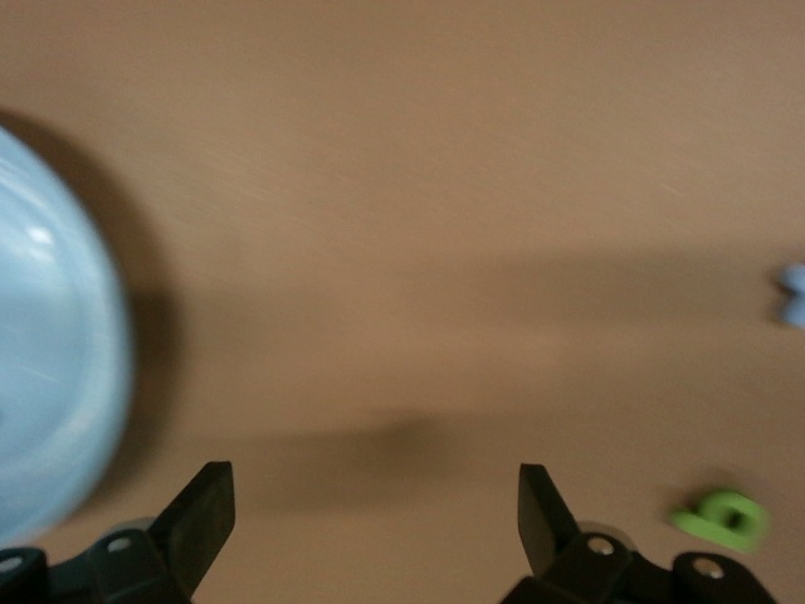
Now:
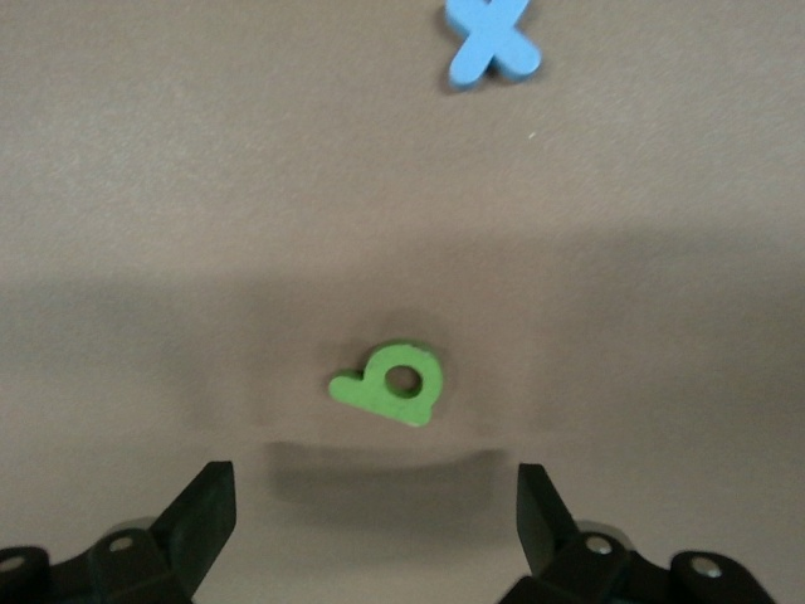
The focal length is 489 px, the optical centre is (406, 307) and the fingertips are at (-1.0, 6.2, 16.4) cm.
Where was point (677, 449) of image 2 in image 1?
out of view
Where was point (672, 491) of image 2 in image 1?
out of view
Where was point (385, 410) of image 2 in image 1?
[721, 540]
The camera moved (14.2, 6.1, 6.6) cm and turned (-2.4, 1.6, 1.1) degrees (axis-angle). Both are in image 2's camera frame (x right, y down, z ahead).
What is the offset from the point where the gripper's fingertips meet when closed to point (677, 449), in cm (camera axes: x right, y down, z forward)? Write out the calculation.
Match in image 1: out of view, so can't triangulate
Estimated depth ~ 15.6 cm
Right of the camera = (x - centre x) * depth / focal length = (677 - 406) * 15.6 / 489 = 8.6 cm
Down from the camera = (y - centre y) * depth / focal length = (449 - 307) * 15.6 / 489 = 4.5 cm
Offset = (right, down, depth) - fingertips = (8.6, 4.5, 15.6) - (-1.0, 6.2, 16.4) = (9.6, -1.7, -0.8) cm
Is that point where the fingertips would close? no
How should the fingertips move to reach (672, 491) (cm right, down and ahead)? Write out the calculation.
Match in image 1: out of view, so can't triangulate
Estimated depth ~ 15.8 cm
Right of the camera = (x - centre x) * depth / focal length = (672 - 406) * 15.8 / 489 = 8.6 cm
Down from the camera = (y - centre y) * depth / focal length = (491 - 307) * 15.8 / 489 = 5.9 cm
Offset = (right, down, depth) - fingertips = (8.6, 5.9, 15.8) - (-1.0, 6.2, 16.4) = (9.6, -0.3, -0.6) cm
Is that point where the fingertips would close? no
